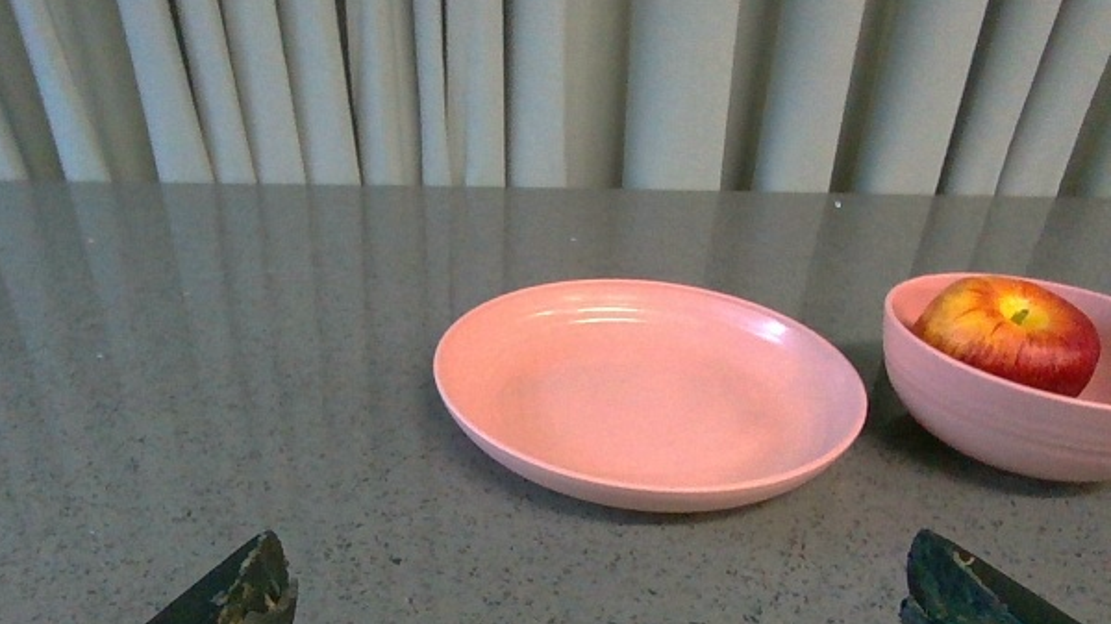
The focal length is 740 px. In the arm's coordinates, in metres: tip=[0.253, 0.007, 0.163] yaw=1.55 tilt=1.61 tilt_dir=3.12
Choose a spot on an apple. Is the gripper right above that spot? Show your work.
Apple: pixel (1010, 328)
Spot straight below the gripper: below the picture
Offset right in the picture ≈ 0.198 m
Offset up in the picture ≈ 0.201 m
Picture right, in the arm's axes = (cos(yaw), sin(yaw)) = (cos(1.55), sin(1.55)) = (0.021, 1.000)
Picture up, in the arm's axes = (-sin(yaw), cos(yaw)) = (-1.000, 0.021)
Move = offset right * picture right + offset up * picture up = 0.198 * (0.021, 1.000) + 0.201 * (-1.000, 0.021) = (-0.197, 0.202) m
Target = tip + move = (0.253, 0.007) + (-0.197, 0.202) = (0.056, 0.209) m
Distance to move = sqrt((-0.197)^2 + 0.202^2) = 0.282 m
Lined up (within 0.02 m)? 0.282 >= 0.02, so no
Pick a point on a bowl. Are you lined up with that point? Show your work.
Bowl: pixel (1023, 430)
Spot straight below the gripper: below the picture
Offset right in the picture ≈ 0.186 m
Offset up in the picture ≈ 0.158 m
Picture right, in the arm's axes = (cos(yaw), sin(yaw)) = (cos(1.55), sin(1.55)) = (0.021, 1.000)
Picture up, in the arm's axes = (-sin(yaw), cos(yaw)) = (-1.000, 0.021)
Move = offset right * picture right + offset up * picture up = 0.186 * (0.021, 1.000) + 0.158 * (-1.000, 0.021) = (-0.154, 0.189) m
Target = tip + move = (0.253, 0.007) + (-0.154, 0.189) = (0.099, 0.196) m
Distance to move = sqrt((-0.154)^2 + 0.189^2) = 0.244 m
Lined up (within 0.02 m)? 0.244 >= 0.02, so no
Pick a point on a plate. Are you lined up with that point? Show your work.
Plate: pixel (649, 395)
Spot straight below the gripper: below the picture
Offset right in the picture ≈ 0.059 m
Offset up in the picture ≈ 0.237 m
Picture right, in the arm's axes = (cos(yaw), sin(yaw)) = (cos(1.55), sin(1.55)) = (0.021, 1.000)
Picture up, in the arm's axes = (-sin(yaw), cos(yaw)) = (-1.000, 0.021)
Move = offset right * picture right + offset up * picture up = 0.059 * (0.021, 1.000) + 0.237 * (-1.000, 0.021) = (-0.236, 0.064) m
Target = tip + move = (0.253, 0.007) + (-0.236, 0.064) = (0.017, 0.071) m
Distance to move = sqrt((-0.236)^2 + 0.064^2) = 0.245 m
Lined up (within 0.02 m)? 0.245 >= 0.02, so no
